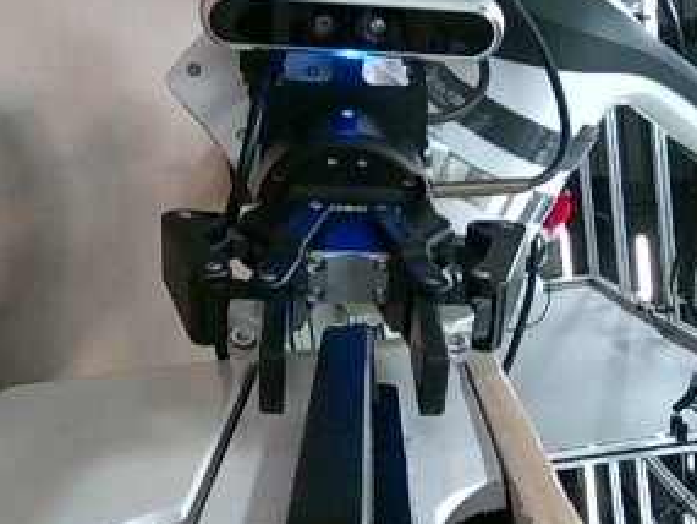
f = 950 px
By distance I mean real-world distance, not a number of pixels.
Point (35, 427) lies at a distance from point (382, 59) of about 188 millimeters.
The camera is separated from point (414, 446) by 266 millimeters.
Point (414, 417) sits 287 millimeters from the camera.
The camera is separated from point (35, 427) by 344 millimeters.
